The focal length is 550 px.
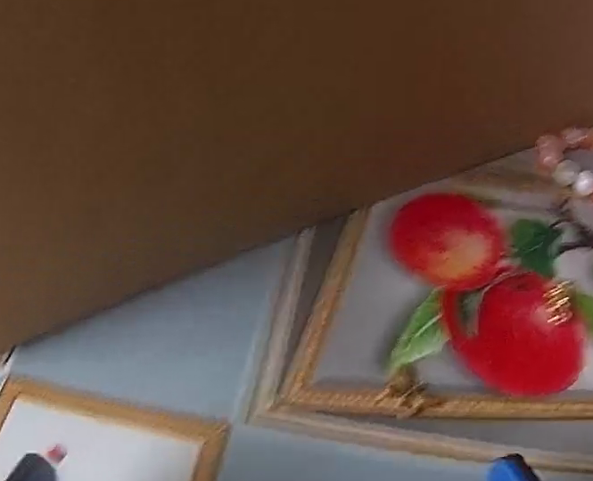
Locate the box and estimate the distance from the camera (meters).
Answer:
(212,73), 0.120 meters

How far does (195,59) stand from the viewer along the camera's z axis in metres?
0.12

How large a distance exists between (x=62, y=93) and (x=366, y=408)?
10.4 cm

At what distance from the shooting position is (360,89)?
148 millimetres

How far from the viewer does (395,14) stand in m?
0.13

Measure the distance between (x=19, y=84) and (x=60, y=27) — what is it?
0.046 feet

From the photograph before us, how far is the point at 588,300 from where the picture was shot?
0.17m

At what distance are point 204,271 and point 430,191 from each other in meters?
0.09

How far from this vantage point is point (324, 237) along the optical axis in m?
0.18

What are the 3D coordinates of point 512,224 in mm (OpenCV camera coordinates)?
(78, -7, 188)

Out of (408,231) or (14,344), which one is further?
(408,231)

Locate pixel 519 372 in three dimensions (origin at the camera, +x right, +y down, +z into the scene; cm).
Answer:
(6.4, 3.6, 14.5)

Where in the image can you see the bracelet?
[591,167]

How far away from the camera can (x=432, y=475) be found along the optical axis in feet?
0.40

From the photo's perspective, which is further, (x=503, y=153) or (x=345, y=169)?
(x=503, y=153)

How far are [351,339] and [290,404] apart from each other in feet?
0.09

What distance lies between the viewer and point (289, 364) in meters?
0.14

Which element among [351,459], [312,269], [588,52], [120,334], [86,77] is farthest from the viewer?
[588,52]

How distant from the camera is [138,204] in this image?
0.13 metres
